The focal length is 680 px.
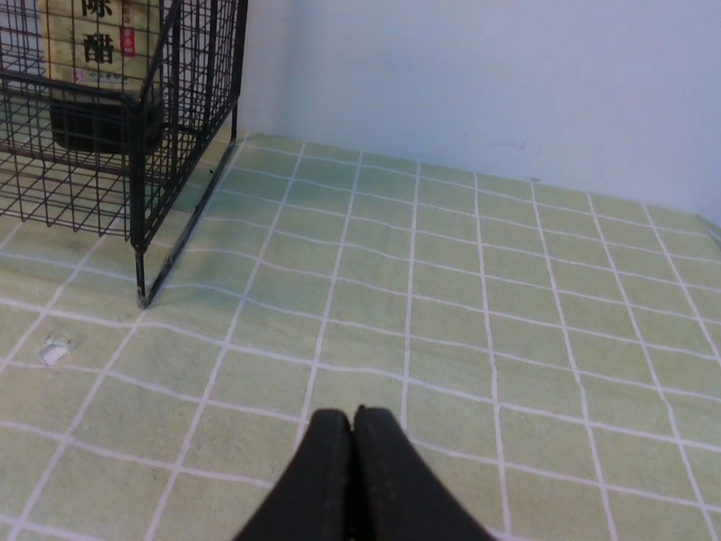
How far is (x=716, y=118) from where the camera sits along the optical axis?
56.2 cm

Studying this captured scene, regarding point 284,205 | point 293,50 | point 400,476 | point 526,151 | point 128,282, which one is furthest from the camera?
point 526,151

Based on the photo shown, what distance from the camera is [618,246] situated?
541 mm

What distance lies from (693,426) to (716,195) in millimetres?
290

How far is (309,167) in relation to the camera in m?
0.557

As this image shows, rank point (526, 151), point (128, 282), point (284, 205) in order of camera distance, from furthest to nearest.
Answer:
1. point (526, 151)
2. point (284, 205)
3. point (128, 282)

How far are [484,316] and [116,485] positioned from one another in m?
0.242

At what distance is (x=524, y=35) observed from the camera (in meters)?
0.531

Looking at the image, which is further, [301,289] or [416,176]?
[416,176]

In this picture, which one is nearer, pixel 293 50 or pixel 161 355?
pixel 161 355

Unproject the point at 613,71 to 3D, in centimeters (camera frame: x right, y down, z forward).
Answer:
(19.6, -15.5, 54.4)

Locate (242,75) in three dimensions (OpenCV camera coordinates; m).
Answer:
(-0.092, -0.152, 0.531)

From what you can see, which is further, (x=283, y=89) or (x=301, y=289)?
(x=283, y=89)

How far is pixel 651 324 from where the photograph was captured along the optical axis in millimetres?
461

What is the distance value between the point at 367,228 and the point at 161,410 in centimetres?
22.2

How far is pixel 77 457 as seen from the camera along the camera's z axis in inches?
11.52

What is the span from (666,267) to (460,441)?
0.892 feet

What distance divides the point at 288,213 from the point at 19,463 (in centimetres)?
25.9

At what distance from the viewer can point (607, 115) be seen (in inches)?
22.29

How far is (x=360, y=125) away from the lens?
583 millimetres

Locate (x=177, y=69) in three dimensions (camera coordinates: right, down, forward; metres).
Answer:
(-0.104, -0.114, 0.386)

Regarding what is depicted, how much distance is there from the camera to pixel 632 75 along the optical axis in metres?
0.545

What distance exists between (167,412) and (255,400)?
0.142ft
